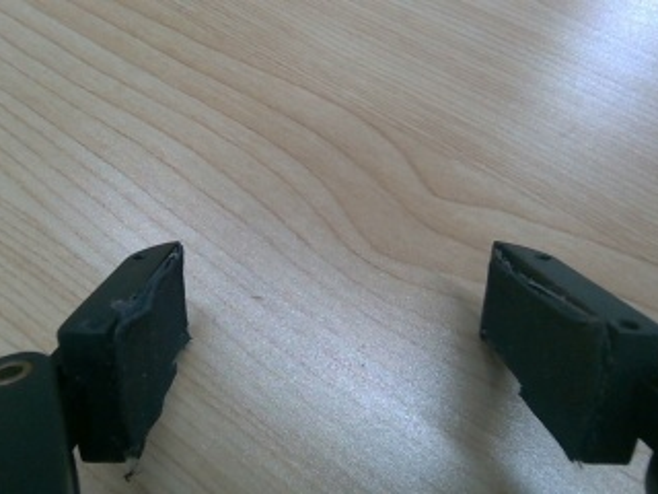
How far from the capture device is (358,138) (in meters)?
0.136

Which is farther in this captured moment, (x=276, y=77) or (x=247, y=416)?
(x=276, y=77)

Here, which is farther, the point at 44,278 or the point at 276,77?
the point at 276,77

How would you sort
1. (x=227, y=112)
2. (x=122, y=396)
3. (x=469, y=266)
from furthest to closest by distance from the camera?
1. (x=227, y=112)
2. (x=469, y=266)
3. (x=122, y=396)

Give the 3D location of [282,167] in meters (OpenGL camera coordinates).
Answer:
(-0.014, 0.023, -0.130)

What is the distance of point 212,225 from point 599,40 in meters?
0.151

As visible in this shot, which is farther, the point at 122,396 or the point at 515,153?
the point at 515,153

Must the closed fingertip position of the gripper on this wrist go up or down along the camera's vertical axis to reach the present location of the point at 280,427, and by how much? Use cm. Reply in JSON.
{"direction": "down", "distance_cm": 3.2}

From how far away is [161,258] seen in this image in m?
0.081

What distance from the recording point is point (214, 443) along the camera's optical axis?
93 millimetres

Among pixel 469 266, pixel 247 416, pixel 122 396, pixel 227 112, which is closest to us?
pixel 122 396

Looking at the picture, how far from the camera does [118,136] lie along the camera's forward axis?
13.2 centimetres

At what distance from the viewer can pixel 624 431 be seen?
0.067m

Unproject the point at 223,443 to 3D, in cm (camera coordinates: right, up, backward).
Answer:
(-2.3, -4.2, -9.3)

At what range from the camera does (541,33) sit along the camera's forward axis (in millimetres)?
165

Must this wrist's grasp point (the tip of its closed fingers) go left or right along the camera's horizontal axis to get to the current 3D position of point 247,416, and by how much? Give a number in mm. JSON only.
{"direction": "left", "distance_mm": 18}

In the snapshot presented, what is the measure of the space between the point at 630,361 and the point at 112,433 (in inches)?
2.91

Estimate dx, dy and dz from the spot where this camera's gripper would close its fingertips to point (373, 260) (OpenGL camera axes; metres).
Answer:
(0.010, 0.003, -0.004)

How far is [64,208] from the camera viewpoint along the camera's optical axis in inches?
4.66

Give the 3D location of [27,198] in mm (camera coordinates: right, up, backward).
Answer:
(-85, 14, -119)

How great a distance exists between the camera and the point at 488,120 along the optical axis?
143 mm

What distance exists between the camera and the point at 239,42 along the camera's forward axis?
0.155m

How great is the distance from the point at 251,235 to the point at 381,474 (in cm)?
6.4

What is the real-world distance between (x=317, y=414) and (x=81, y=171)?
0.310 feet

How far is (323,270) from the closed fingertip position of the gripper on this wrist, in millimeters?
3

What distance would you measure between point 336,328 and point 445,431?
1.27 inches

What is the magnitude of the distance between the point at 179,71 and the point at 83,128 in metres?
0.037
